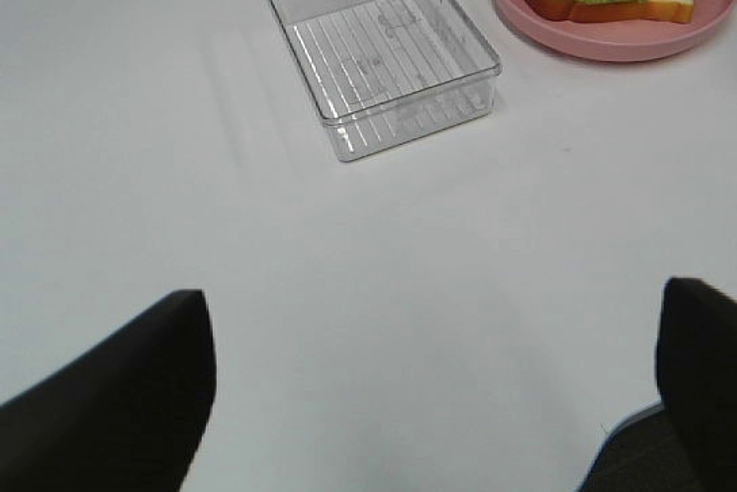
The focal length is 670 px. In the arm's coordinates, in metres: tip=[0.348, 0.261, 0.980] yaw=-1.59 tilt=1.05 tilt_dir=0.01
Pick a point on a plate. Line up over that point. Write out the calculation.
Plate: at (618, 46)
Where the gripper would land: below the picture
Gap right in the picture ≈ 0.139 m
Gap up in the picture ≈ 0.336 m
Picture right, in the arm's axes = (cos(yaw), sin(yaw)) = (cos(-1.59), sin(-1.59)) = (-0.019, -1.000)
Picture up, in the arm's axes = (-sin(yaw), cos(yaw)) = (1.000, -0.019)
Move = gap right × picture right + gap up × picture up = 0.139 × (-0.019, -1.000) + 0.336 × (1.000, -0.019) = (0.333, -0.145) m
New position = tip + move = (0.348, 0.261) + (0.333, -0.145) = (0.681, 0.116) m
Length of the move = √(0.333² + (-0.145)²) = 0.363 m
Lined up before moving (within 0.02 m)? 0.363 ≥ 0.02, so no
